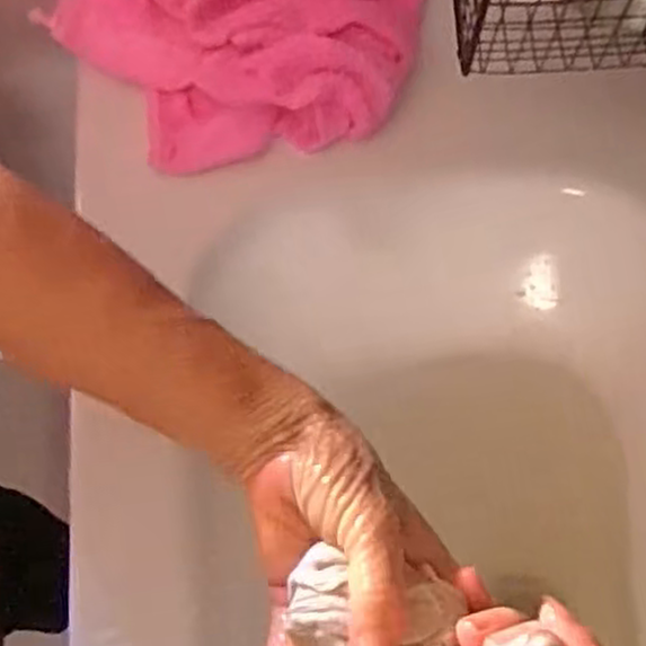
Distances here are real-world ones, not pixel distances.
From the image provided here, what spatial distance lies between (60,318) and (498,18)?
218mm

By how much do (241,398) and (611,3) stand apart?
0.222m

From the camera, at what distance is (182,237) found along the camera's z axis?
534mm

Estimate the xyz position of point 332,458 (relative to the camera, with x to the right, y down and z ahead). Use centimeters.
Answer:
(0.3, 5.5, 34.2)

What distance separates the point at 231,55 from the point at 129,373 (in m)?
0.231

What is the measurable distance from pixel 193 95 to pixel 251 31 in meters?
0.050

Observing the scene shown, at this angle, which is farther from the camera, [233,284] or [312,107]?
[233,284]

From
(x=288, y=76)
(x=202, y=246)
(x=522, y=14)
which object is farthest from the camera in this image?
(x=202, y=246)

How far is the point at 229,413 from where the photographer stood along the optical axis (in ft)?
1.166

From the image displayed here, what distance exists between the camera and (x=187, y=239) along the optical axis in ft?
1.758

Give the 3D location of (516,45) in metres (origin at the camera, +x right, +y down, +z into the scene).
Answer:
(0.084, -0.120, 0.382)

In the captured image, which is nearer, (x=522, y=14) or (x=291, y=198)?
(x=522, y=14)

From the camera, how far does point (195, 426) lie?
0.360 meters

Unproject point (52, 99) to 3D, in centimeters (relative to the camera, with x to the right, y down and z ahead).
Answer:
(-19.7, -16.1, 62.3)

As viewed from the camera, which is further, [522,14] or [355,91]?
[355,91]

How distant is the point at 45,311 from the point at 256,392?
0.092m

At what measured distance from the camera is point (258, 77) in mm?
486

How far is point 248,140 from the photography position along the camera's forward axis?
0.512m

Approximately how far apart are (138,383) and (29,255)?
0.223 ft

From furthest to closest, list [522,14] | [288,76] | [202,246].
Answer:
[202,246] > [288,76] > [522,14]

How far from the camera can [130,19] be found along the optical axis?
0.512 m

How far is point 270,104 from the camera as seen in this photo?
1.629ft

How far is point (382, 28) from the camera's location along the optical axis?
19.87 inches
